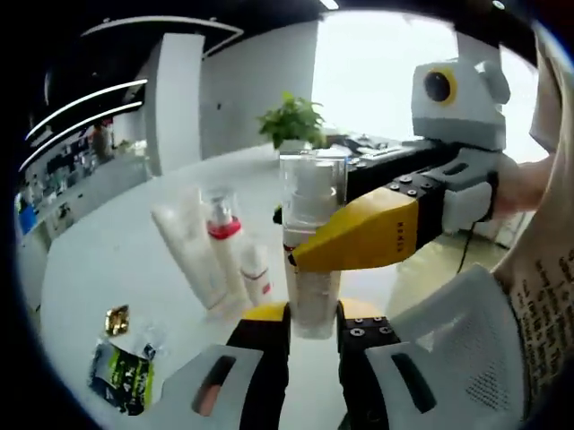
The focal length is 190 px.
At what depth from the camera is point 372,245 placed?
64mm

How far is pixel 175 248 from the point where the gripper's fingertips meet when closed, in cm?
12.9

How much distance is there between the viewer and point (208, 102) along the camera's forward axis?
2423mm

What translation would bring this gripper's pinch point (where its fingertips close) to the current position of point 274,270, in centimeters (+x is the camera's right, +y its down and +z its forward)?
(-5.1, 3.8, 20.2)

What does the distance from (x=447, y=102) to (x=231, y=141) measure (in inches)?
125.56

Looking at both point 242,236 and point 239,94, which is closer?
point 242,236

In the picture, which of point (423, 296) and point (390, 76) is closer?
point (423, 296)

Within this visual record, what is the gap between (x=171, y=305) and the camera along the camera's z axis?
0.758 ft

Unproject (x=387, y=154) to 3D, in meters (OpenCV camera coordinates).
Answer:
(0.059, -0.047, 0.121)

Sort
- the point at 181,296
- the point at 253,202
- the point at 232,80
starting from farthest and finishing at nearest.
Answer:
1. the point at 232,80
2. the point at 253,202
3. the point at 181,296

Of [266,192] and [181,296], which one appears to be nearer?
[181,296]

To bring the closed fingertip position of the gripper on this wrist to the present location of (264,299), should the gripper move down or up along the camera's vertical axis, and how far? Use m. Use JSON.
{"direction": "down", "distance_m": 0.054}

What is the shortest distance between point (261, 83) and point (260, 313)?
2.906 metres

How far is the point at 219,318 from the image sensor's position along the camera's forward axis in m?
0.230

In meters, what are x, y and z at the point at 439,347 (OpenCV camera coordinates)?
(0.157, 0.148, 0.141)

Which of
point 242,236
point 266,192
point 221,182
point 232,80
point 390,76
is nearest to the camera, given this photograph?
point 242,236

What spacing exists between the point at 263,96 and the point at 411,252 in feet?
9.392

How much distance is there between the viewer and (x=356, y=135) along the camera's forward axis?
4.511ft

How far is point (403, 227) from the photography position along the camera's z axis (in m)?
0.062

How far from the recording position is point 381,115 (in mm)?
1805

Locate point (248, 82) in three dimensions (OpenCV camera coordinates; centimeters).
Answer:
(-82.8, -201.6, 216.2)

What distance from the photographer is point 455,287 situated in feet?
0.513

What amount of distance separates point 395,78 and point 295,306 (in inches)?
93.29

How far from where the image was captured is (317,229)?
7.0cm

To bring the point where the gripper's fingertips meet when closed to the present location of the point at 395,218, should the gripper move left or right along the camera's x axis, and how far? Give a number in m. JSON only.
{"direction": "right", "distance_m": 0.034}

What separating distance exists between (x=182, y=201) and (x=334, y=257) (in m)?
0.158

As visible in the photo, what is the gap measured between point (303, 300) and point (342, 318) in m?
0.022
